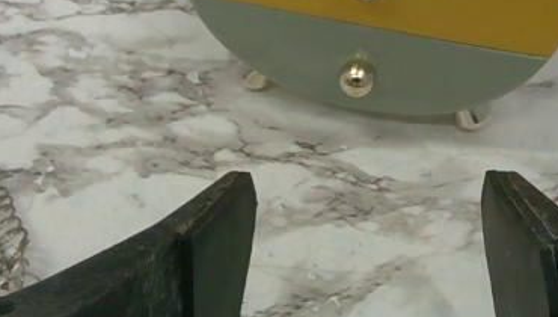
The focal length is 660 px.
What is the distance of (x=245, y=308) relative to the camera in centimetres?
37.8

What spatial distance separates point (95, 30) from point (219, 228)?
41.7 centimetres

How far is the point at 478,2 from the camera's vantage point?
33.2 centimetres

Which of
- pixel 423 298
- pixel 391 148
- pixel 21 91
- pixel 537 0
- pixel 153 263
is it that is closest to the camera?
pixel 153 263

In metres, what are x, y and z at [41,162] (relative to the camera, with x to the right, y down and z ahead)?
(-0.145, 0.001, 0.441)

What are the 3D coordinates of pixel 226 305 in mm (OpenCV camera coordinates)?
(-9, 28, 130)

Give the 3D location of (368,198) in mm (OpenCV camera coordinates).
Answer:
(57, 25, 413)

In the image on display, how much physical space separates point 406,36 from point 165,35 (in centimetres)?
20.8

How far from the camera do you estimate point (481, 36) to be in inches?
13.79

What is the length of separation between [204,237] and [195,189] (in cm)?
31.2

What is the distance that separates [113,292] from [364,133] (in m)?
0.36

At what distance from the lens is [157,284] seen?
9.5 centimetres

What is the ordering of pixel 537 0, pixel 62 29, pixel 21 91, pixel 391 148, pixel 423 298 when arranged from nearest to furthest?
pixel 537 0, pixel 423 298, pixel 391 148, pixel 21 91, pixel 62 29

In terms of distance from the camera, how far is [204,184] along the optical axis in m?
0.43

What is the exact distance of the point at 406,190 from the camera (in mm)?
415

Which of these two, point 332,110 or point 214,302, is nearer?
point 214,302

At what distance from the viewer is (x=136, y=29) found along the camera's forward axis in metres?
0.51

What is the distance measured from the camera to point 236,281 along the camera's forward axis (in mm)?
137

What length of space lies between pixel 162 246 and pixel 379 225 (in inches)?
12.17

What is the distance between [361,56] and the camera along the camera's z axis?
15.26 inches

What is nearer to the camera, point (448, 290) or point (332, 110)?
point (448, 290)

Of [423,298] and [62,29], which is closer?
[423,298]

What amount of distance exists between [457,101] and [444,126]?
4.7cm
